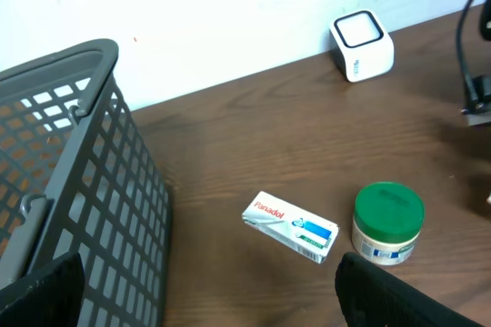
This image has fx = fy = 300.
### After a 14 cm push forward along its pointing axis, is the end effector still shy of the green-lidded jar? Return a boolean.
True

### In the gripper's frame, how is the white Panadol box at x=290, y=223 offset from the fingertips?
Right 10.7 cm, down 17.2 cm, forward 24.6 cm

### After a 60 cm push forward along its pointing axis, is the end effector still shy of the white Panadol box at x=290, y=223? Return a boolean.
False

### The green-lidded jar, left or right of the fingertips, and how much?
Right 18.7 cm

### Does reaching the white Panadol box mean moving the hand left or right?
Right

